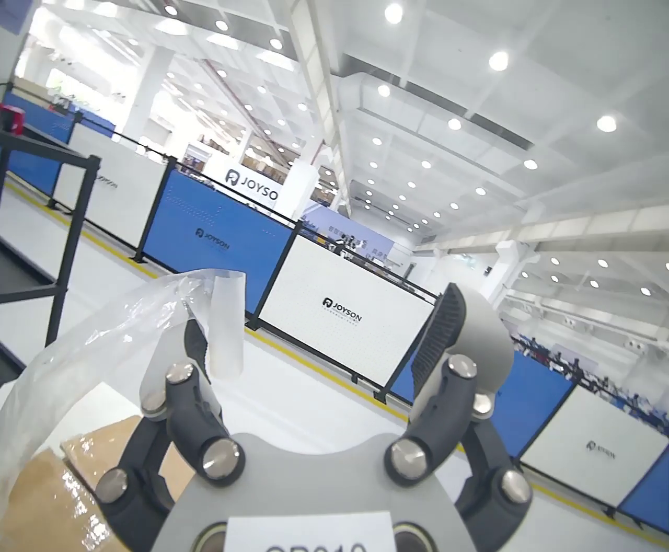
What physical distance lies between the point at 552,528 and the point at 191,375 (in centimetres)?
309.0

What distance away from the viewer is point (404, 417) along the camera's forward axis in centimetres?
226.1

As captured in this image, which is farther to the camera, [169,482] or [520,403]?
[520,403]

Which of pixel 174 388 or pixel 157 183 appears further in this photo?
pixel 157 183

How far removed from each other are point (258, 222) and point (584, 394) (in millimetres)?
3449

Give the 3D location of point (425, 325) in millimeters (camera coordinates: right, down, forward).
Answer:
(937, 374, 2316)

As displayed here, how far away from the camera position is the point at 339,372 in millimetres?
2450

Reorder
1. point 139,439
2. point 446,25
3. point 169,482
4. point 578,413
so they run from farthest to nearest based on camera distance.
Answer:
point 446,25 → point 578,413 → point 169,482 → point 139,439

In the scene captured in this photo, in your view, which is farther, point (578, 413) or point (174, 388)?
point (578, 413)

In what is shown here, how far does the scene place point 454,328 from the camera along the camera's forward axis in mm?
83

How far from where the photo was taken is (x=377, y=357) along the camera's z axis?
2426 mm

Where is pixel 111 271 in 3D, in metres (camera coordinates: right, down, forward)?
(-1.869, -0.137, 2.194)

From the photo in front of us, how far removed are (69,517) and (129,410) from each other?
37.5 cm

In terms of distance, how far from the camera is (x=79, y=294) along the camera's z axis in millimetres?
1741

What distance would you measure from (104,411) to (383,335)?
2141mm

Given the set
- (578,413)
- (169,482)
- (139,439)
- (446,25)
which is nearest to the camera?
(139,439)

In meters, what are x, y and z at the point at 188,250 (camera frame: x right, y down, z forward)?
(-1.405, -0.362, 2.622)

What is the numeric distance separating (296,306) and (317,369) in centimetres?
61.0

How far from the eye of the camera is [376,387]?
8.147 feet

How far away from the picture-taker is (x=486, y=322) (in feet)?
0.271

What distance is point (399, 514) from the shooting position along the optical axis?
4.9 cm

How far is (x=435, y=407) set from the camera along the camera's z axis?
6.8 centimetres

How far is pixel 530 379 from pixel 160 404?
118.61 inches
